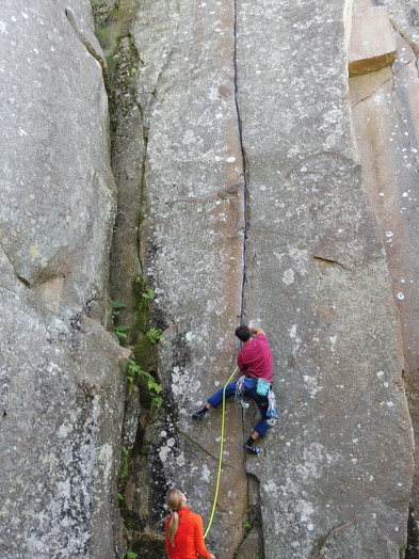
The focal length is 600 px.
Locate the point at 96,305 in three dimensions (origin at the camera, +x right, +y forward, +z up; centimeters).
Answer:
(-133, 705, -30)

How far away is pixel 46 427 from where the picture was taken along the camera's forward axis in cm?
579

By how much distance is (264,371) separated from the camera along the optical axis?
6.43m

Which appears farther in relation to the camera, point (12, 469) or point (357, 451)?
point (357, 451)

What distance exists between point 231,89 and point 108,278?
3.20 meters

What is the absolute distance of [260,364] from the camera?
6.43 m

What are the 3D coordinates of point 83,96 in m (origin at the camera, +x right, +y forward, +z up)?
(-1.63, 7.66, 2.37)

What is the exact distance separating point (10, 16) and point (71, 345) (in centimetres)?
388

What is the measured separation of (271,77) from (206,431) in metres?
4.85

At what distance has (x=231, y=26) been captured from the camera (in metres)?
8.76

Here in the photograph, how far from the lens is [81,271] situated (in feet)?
22.7

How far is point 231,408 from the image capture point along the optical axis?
676 cm

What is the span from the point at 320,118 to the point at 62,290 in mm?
4016

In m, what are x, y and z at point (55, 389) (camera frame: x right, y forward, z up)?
(-1.52, 5.98, -1.09)

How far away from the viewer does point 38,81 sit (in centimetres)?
694

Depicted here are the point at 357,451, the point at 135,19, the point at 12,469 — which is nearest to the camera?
the point at 12,469

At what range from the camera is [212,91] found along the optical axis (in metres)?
8.35

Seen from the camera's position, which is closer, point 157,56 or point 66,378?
point 66,378

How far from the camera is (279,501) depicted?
6386mm

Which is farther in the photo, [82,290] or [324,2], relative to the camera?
[324,2]

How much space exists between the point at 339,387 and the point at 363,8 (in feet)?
19.3

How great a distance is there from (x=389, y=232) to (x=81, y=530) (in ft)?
16.6

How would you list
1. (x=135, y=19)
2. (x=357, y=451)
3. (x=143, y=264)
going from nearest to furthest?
(x=357, y=451) < (x=143, y=264) < (x=135, y=19)
